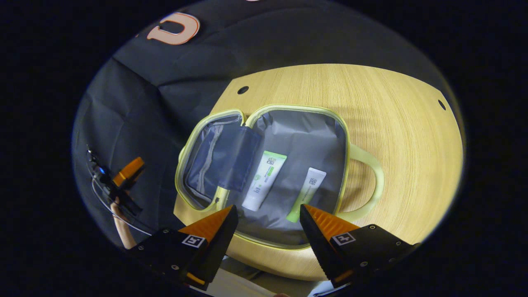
1. Any idea how wide the pale tube at column 272, row 160 is? Tell me briefly.
Somewhere near 0.042m.
2. Quick one: depth of the pale tube at column 272, row 160? Tell me briefly.
0.289m.
